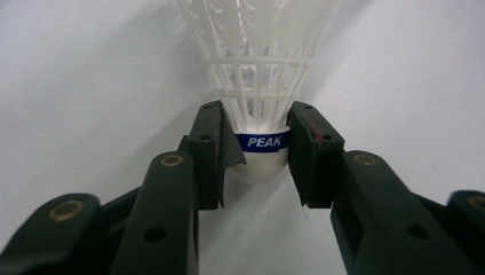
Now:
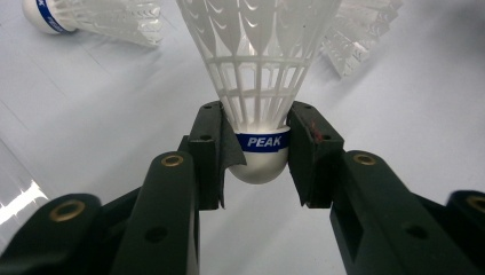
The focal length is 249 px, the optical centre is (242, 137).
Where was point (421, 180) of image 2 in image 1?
[455, 158]
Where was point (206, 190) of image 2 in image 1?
on the gripper
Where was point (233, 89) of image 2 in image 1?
moved
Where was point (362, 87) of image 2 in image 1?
[374, 13]
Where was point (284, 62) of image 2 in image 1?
moved
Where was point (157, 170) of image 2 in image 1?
on the gripper
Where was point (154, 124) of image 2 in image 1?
[14, 104]
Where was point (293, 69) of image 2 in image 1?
moved
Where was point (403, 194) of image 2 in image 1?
on the gripper
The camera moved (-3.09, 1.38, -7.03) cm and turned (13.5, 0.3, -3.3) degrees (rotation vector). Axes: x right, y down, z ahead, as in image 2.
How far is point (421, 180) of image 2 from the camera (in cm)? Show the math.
In image 1: (455, 158)
Lens distortion: small
Corrected for the turn = (455, 158) rotated by (-13.5, -0.3, 3.3) degrees = (461, 232)
Parallax in y = 232 − 180 = 52 px
Pixels from centre = 232 − 137 = 95 px
Depth = (focal length × move down − pixels from centre × move ahead) ÷ parallax = (249 × 1.38 − 95 × (-7.03)) ÷ 52 = (343.62 − (-667.85)) ÷ 52 = 1011.47 ÷ 52 = 19.5 cm
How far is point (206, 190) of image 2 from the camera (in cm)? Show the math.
In image 1: it moves with the camera, so can't triangulate
Depth by eye ≈ 8.3 cm
